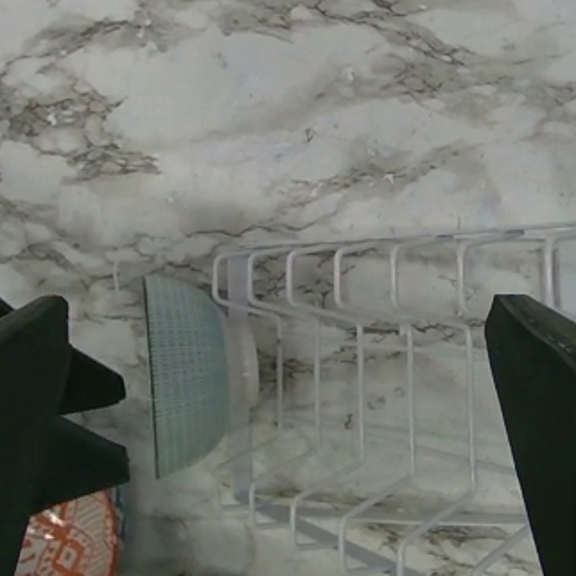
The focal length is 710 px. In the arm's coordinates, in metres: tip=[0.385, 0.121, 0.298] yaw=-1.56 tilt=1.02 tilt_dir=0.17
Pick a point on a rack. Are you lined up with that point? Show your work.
Rack: pixel (372, 453)
Spot straight below the gripper: (414, 300)
Gap right in the picture ≈ -0.028 m
Gap up in the picture ≈ -0.091 m
Picture right, in the arm's axes = (cos(yaw), sin(yaw)) = (cos(-1.56), sin(-1.56)) = (0.011, -1.000)
Picture up, in the arm's axes = (-sin(yaw), cos(yaw)) = (1.000, 0.011)
Move = gap right × picture right + gap up × picture up = -0.028 × (0.011, -1.000) + (-0.091) × (1.000, 0.011) = (-0.091, 0.027) m
Target = tip + move = (0.385, 0.121) + (-0.091, 0.027) = (0.294, 0.148) m
Length of the move = √((-0.091)² + 0.027²) = 0.095 m
Lined up (within 0.02 m)? 0.095 ≥ 0.02, so no
